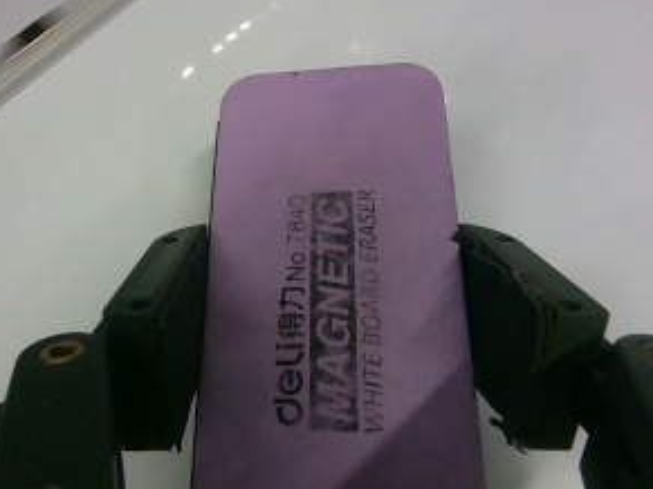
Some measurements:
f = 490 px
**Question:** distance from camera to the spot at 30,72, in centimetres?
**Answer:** 15.4 cm

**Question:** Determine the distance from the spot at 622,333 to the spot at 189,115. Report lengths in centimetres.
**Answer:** 12.8 cm

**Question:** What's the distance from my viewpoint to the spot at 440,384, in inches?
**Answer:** 3.2 in

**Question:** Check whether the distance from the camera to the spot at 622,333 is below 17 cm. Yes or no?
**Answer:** Yes

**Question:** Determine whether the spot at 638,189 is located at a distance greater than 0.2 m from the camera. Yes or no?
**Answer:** No

